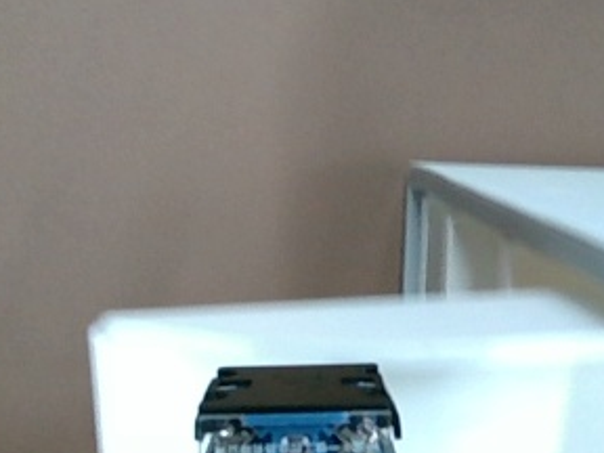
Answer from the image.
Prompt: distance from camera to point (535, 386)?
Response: ~0.283 meters

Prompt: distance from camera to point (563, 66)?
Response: ~0.465 meters

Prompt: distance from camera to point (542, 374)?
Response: ~0.282 meters

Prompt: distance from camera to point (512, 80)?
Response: ~0.462 meters

